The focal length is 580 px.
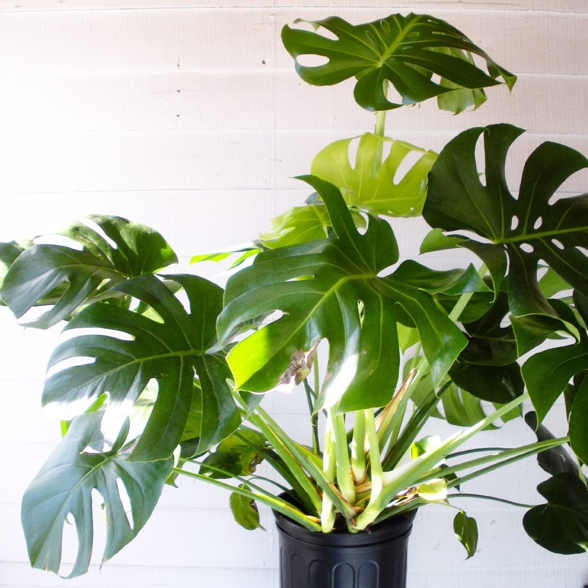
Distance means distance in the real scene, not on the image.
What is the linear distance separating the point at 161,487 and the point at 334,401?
0.30 meters

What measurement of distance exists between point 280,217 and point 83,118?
724 mm

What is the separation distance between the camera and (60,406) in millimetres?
720

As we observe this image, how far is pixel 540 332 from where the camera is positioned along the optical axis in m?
0.70

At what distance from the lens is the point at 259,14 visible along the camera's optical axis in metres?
1.35

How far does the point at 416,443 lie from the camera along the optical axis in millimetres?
1024

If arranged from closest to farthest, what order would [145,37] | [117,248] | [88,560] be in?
[88,560] → [117,248] → [145,37]

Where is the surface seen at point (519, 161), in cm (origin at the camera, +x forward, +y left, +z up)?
(136, -53, 31)

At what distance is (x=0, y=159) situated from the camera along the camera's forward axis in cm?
139

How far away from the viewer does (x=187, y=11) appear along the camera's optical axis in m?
1.36

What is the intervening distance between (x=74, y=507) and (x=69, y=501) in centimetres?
1

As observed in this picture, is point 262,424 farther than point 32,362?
No

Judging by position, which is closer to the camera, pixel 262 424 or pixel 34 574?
pixel 262 424

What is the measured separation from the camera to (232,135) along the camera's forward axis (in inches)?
53.7

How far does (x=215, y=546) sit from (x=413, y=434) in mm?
705

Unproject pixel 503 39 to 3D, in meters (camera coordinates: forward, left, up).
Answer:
(1.36, -0.49, 0.60)

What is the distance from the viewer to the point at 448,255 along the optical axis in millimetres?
1361

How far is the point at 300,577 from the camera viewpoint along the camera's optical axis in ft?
2.97

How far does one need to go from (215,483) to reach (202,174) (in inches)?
29.5

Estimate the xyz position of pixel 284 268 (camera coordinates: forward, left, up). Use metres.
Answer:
(0.65, 0.01, 0.03)

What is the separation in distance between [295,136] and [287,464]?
787 millimetres

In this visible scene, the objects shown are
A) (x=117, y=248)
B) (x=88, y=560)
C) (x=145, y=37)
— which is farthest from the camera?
(x=145, y=37)
